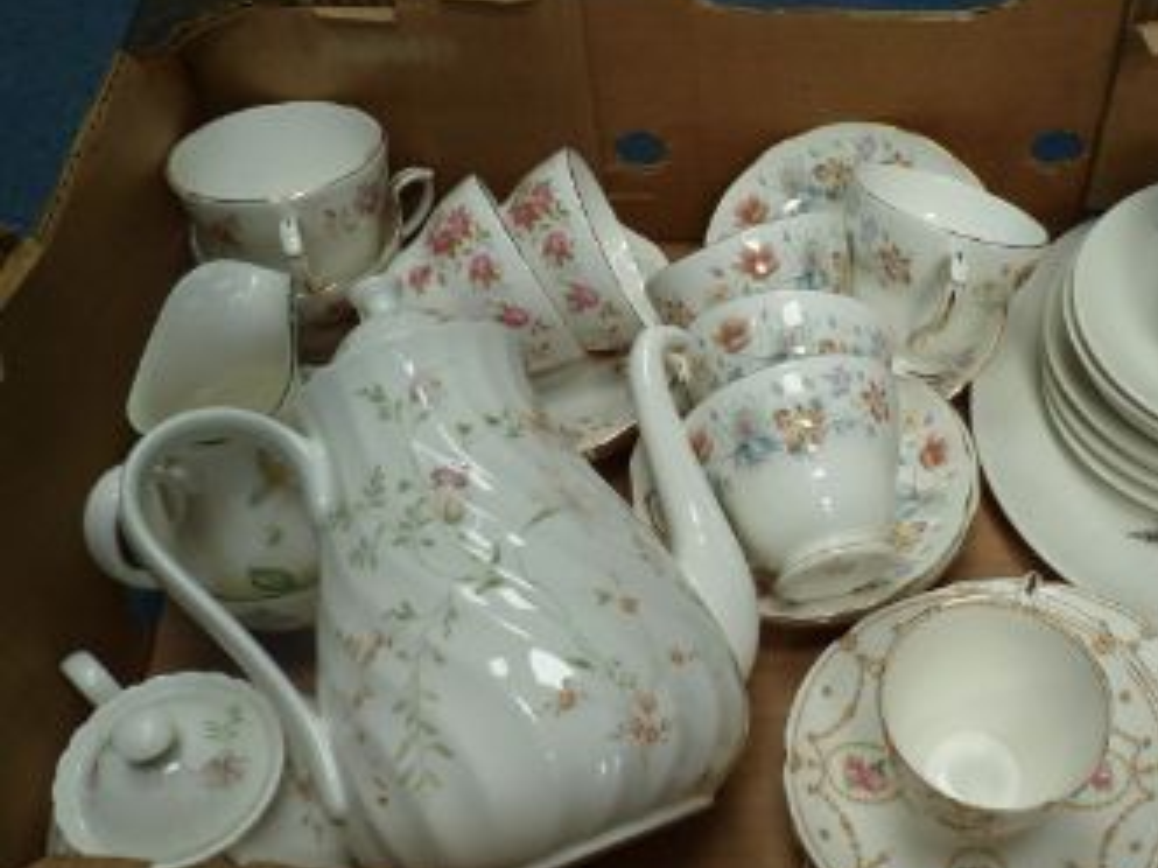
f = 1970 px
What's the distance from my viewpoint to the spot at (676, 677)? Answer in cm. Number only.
63.0
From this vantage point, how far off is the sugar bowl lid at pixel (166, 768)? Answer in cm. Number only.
68.3
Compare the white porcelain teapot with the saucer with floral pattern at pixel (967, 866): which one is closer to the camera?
white porcelain teapot
